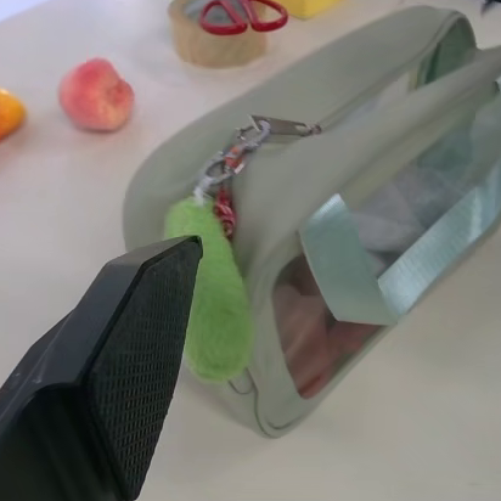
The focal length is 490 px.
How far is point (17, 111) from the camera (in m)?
0.422
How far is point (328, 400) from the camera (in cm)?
26.8
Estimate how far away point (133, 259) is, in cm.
8.2
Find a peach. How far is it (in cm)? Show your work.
Location: (96, 99)
Opposite edges: (71, 119), (121, 77)
Apparent size = √((121 − 71)² + (119 − 77)²) = 65 px
Physical size ≈ 5.6 cm
Distance = focal length × physical size / apparent size = 490 × 5.6 / 65 = 42.2 cm
